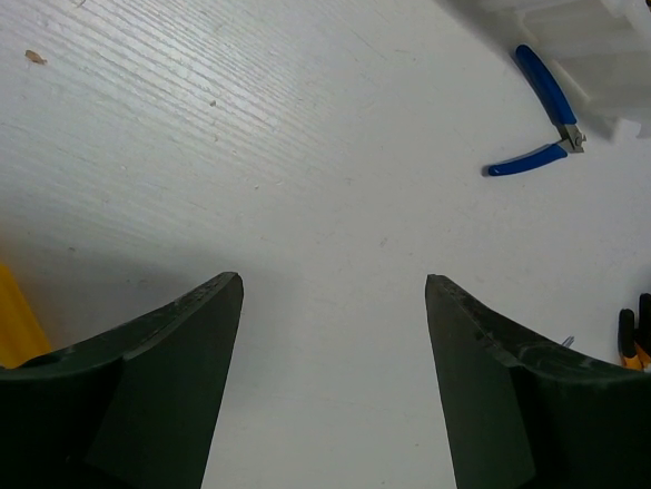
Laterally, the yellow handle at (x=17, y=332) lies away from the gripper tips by 13 centimeters to the left.
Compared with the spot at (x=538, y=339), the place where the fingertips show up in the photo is higher.
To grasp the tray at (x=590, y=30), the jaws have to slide right.
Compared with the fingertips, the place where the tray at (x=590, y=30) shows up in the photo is higher.
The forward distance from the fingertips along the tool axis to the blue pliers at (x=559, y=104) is 21 centimeters.
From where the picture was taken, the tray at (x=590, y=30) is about 26 centimeters away.
